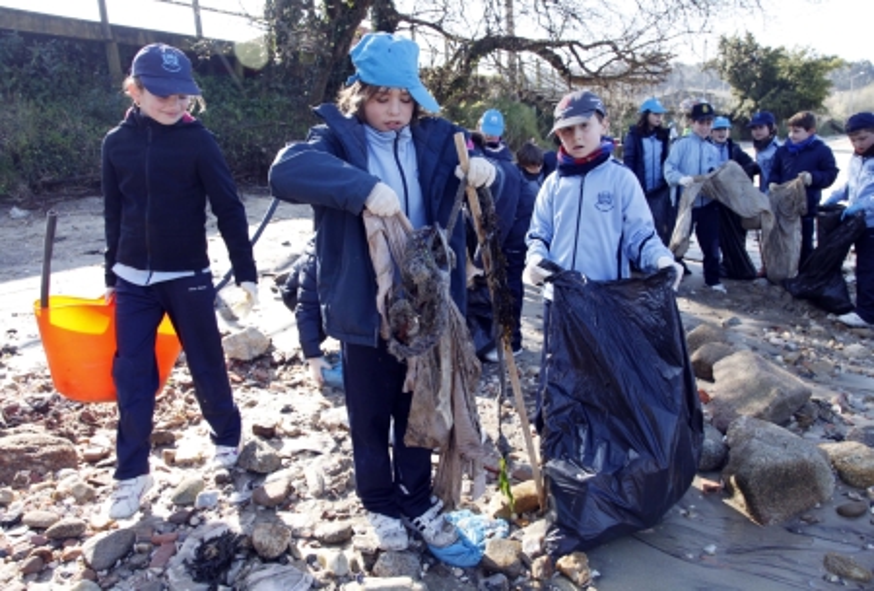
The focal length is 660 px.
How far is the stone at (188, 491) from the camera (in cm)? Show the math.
Edges: (197, 476), (177, 506)
True span ≈ 14.2 cm
Apparent span = √((197 − 177)² + (506 − 476)²) = 36 px
Distance from the camera = focal length × true span ÷ apparent span = 660 × 14.2 ÷ 36 = 260.3 cm
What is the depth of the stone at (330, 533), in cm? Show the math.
Edges: (313, 534), (353, 531)
True span ≈ 14.7 cm
Apparent span = √((353 − 313)² + (534 − 531)²) = 40 px
Distance from the camera = focal length × true span ÷ apparent span = 660 × 14.7 ÷ 40 = 242.6 cm
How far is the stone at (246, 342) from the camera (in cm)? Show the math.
Edges: (225, 354), (270, 338)
True span ≈ 29.9 cm
Apparent span = √((270 − 225)² + (354 − 338)²) = 48 px
Distance from the camera = focal length × true span ÷ apparent span = 660 × 29.9 ÷ 48 = 411.1 cm
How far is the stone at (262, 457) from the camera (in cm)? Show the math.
Edges: (238, 459), (281, 459)
True span ≈ 18.6 cm
Apparent span = 281 − 238 = 43 px
Distance from the camera = focal length × true span ÷ apparent span = 660 × 18.6 ÷ 43 = 285.5 cm
